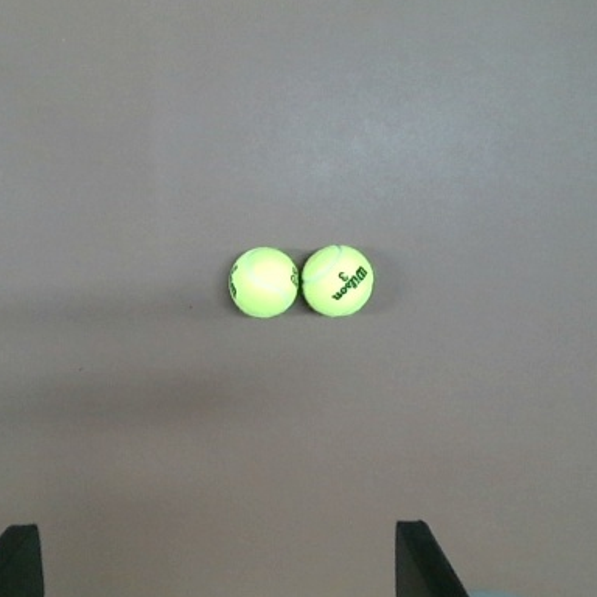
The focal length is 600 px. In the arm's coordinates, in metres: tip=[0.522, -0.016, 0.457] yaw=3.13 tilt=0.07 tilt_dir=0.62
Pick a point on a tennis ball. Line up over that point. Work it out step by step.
Tennis ball: at (263, 282)
Spot straight below the gripper: (268, 309)
Offset right in the picture ≈ -0.004 m
Offset up in the picture ≈ 0.027 m
Picture right, in the arm's axes = (cos(yaw), sin(yaw)) = (cos(3.13), sin(3.13)) = (-1.000, 0.012)
Picture up, in the arm's axes = (-sin(yaw), cos(yaw)) = (-0.012, -1.000)
Move = offset right × picture right + offset up × picture up = -0.004 × (-1.000, 0.012) + 0.027 × (-0.012, -1.000) = (0.004, -0.027) m
New position = tip + move = (0.522, -0.016) + (0.004, -0.027) = (0.526, -0.043) m
Distance to move = √(0.004² + (-0.027)²) = 0.027 m
Lined up before moving (within 0.02 m)? 0.027 ≥ 0.02, so no
